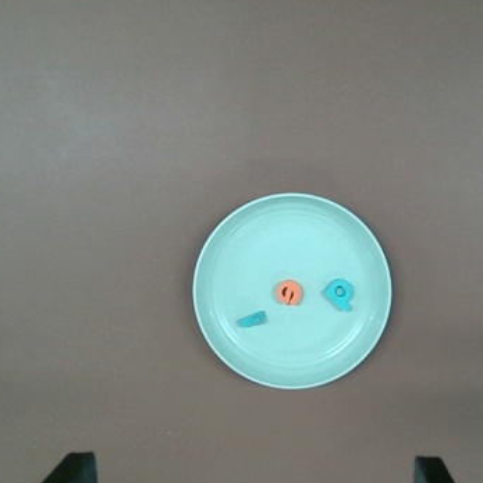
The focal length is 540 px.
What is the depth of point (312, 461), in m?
0.589
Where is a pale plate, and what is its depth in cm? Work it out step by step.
Pixel: (302, 238)
Opposite edges: (194, 290), (390, 290)
Size in pixels = 390 - 194 = 196 px
True size ≈ 19.7 cm
Depth = focal length · true size / size in pixels = 540 · 19.7 / 196 = 54.3 cm
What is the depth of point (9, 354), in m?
0.577
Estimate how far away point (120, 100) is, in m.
0.542
